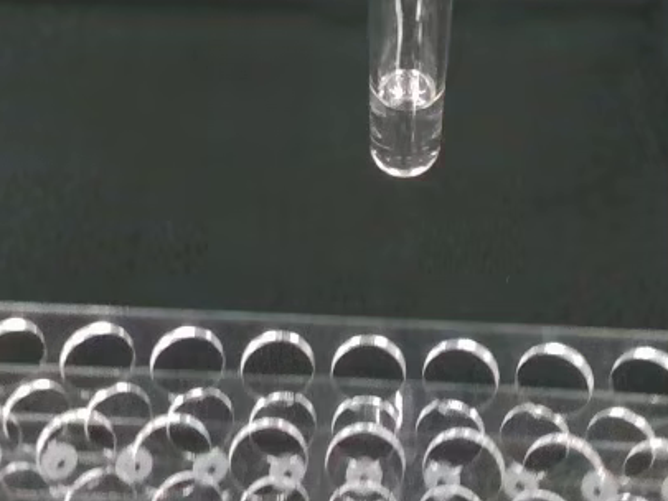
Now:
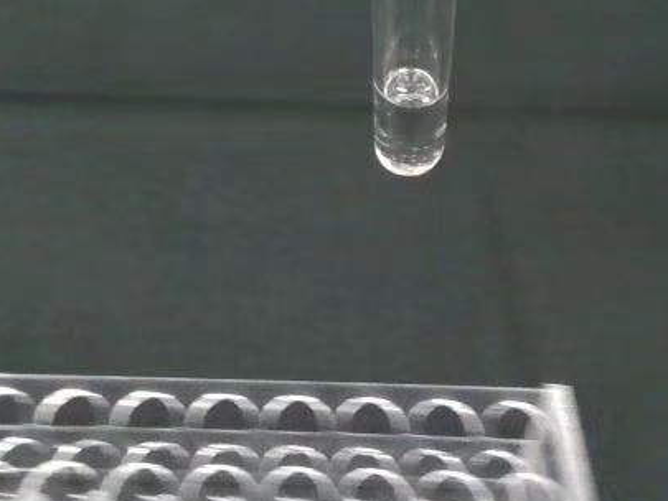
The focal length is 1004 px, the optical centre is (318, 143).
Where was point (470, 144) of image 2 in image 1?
[637, 49]
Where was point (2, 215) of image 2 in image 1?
[98, 132]
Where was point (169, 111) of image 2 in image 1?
[281, 17]
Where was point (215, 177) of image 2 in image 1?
[336, 90]
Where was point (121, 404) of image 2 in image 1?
[240, 347]
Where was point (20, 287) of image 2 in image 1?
[119, 213]
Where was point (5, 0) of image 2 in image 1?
out of view
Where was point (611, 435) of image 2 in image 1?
out of view
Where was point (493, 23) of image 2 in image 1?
out of view
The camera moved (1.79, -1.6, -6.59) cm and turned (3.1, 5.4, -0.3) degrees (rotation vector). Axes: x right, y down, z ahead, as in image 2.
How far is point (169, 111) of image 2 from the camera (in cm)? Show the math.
Same point in image 1: (281, 17)
Lens distortion: small
Without the rotation = (281, 17) rotated by (-3.1, -5.4, 0.3) degrees = (187, 71)
Disparity in y = 71 - 111 = -40 px
Pixels from centre = 71 - 143 = -72 px
Depth = (focal length * move down - pixels from centre * move ahead) / disparity = (1004 * (-1.6) - (-72) * (-6.59)) / (-40) = (-1606.4 - 474.48) / (-40) = -2080.88 / (-40) = 52.0 cm
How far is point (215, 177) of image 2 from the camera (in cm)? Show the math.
Same point in image 1: (336, 90)
Lens distortion: small
Without the rotation = (336, 90) rotated by (-3.1, -5.4, 0.3) degrees = (241, 144)
Disparity in y = 144 - 177 = -33 px
Pixels from centre = 144 - 143 = 1 px
Depth = (focal length * move down - pixels from centre * move ahead) / disparity = (1004 * (-1.6) - 1 * (-6.59)) / (-33) = (-1606.4 - (-6.59)) / (-33) = -1599.81 / (-33) = 48.5 cm
